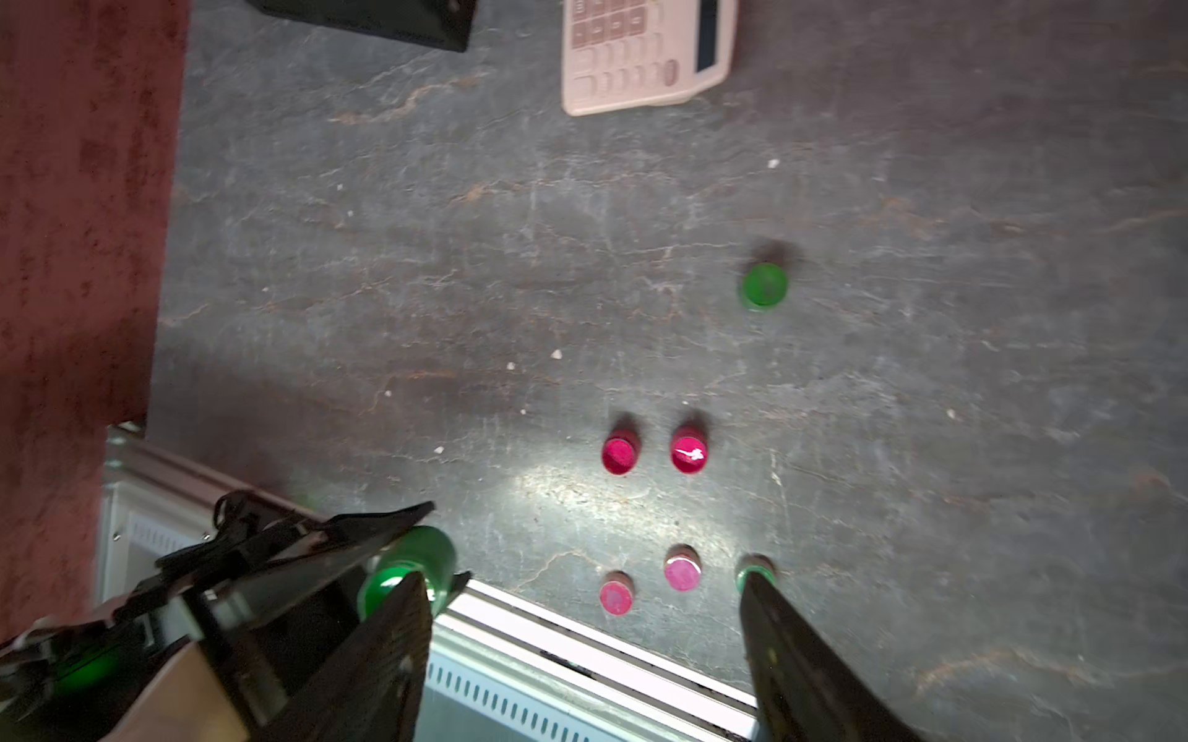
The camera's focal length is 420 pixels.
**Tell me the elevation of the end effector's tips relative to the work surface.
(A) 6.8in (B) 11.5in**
B

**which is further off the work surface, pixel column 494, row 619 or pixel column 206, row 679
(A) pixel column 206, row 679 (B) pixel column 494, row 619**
A

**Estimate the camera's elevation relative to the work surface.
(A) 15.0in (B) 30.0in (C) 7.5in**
A

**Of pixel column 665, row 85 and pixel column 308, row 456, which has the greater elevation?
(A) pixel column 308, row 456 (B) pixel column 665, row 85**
B

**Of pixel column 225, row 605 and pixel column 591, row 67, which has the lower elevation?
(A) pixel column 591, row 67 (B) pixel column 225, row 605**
A

